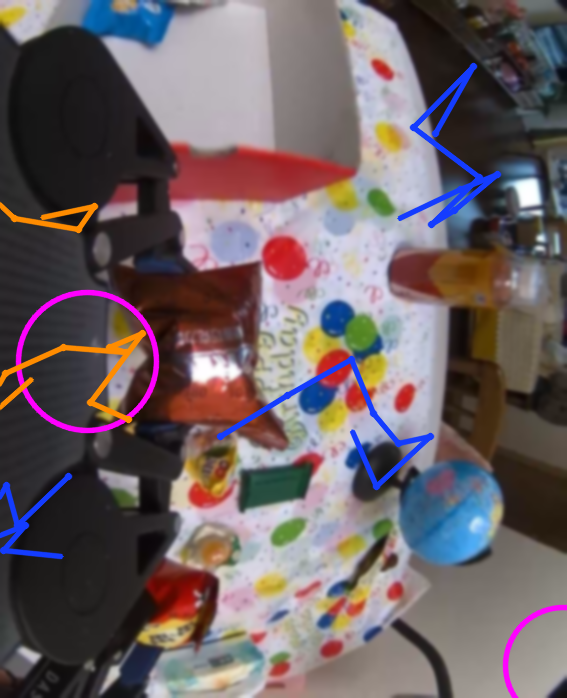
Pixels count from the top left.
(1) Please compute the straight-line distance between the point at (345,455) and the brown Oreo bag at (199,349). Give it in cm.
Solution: ~34.3 centimeters.
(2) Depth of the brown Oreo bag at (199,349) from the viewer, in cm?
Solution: ~11.2 centimeters.
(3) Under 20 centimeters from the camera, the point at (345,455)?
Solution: No.
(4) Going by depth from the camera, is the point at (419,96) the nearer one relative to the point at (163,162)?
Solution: No.
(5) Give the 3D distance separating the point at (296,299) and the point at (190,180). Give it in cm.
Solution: ~16.3 centimeters.
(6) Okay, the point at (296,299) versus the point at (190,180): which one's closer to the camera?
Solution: The point at (190,180).
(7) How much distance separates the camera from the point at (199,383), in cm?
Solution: ~11.2 centimeters.
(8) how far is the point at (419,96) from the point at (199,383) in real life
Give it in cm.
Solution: ~56.8 centimeters.
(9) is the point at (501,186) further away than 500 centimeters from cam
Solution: No.
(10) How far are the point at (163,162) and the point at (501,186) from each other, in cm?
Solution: ~317.1 centimeters.
